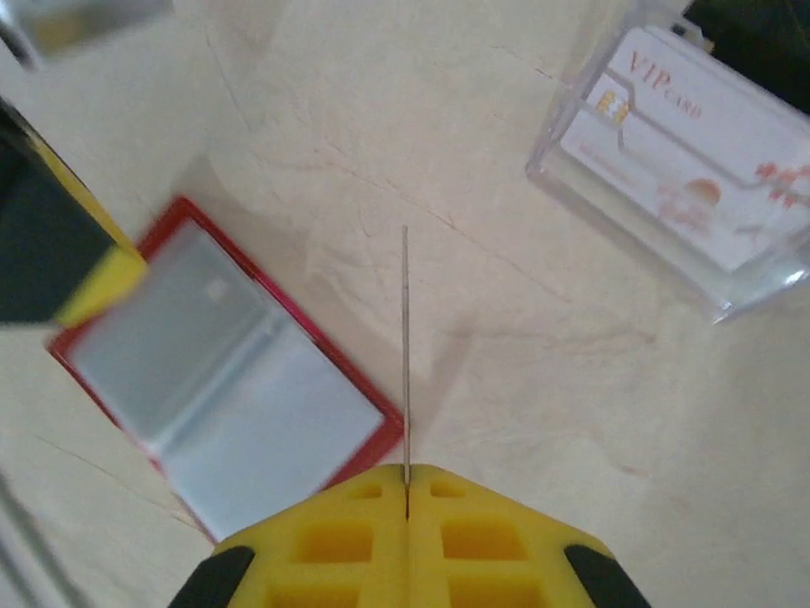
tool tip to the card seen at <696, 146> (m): 0.159
